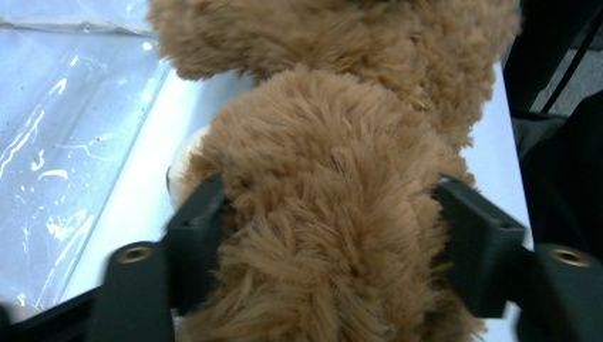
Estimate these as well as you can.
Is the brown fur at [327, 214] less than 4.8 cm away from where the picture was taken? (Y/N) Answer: N
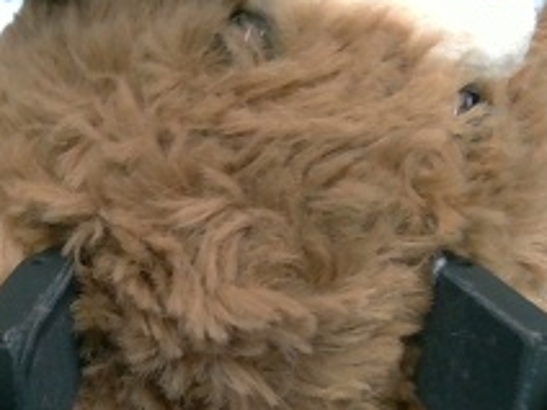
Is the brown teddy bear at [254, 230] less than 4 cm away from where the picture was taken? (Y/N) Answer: N
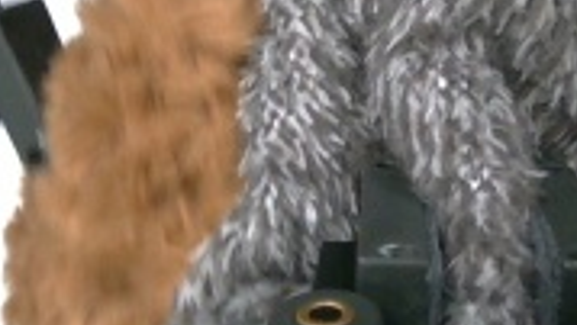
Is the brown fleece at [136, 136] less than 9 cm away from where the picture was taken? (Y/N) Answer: N
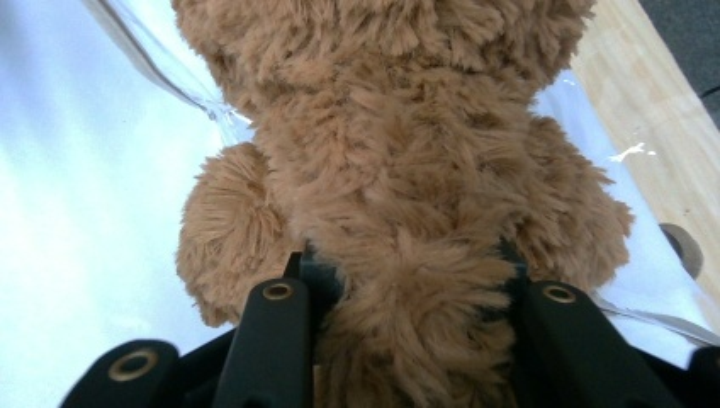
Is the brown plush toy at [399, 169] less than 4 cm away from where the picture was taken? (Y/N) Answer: N
